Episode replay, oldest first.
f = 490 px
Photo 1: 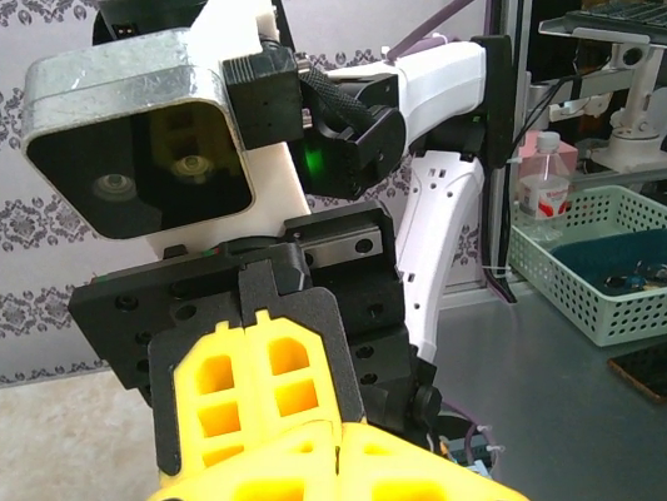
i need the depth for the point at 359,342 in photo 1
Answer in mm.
Somewhere near 173 millimetres.
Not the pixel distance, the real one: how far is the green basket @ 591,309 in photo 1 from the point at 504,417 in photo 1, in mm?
Around 197 millimetres.
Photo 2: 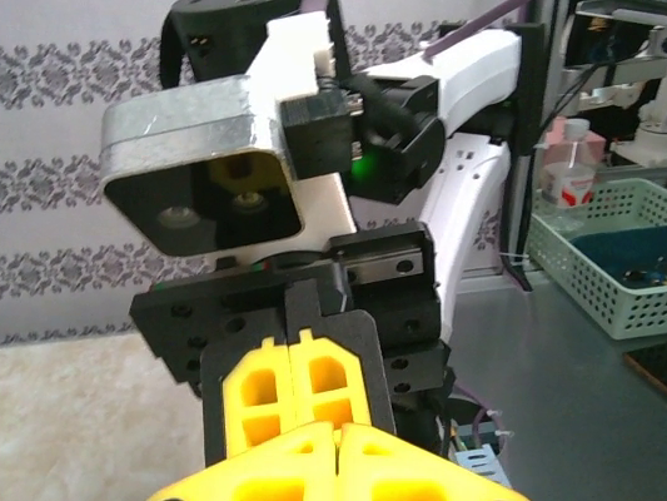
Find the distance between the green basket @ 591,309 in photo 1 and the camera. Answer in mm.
628 millimetres from the camera.
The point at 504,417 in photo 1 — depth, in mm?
Around 545 millimetres.
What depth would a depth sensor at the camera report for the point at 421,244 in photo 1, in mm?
About 442 millimetres from the camera.
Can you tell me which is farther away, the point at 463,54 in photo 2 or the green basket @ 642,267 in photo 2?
The green basket @ 642,267 in photo 2 is the more distant one.
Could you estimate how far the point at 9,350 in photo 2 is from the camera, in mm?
Looks like 672 millimetres.
